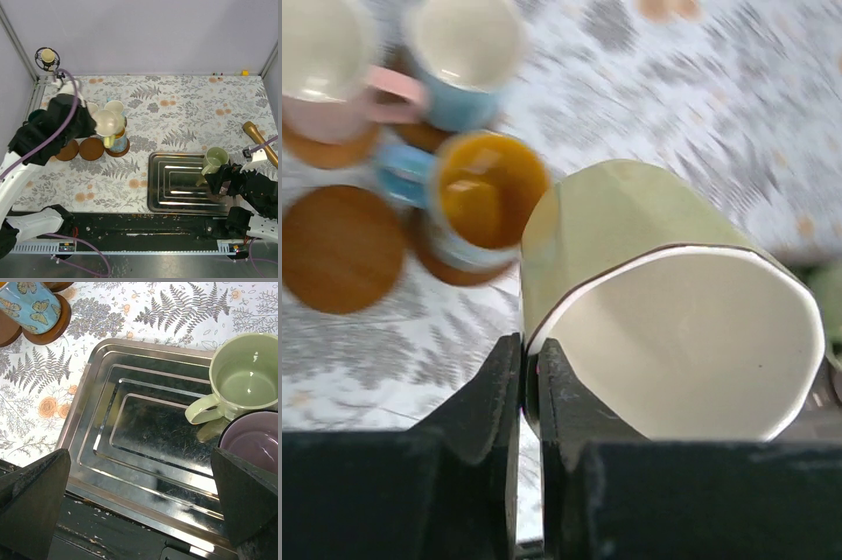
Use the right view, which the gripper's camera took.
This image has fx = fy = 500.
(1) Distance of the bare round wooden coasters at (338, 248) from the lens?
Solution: 41.6 centimetres, roughly.
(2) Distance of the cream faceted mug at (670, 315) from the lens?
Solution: 18.3 centimetres, roughly.
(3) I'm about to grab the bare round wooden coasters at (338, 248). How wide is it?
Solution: Roughly 10.5 centimetres.
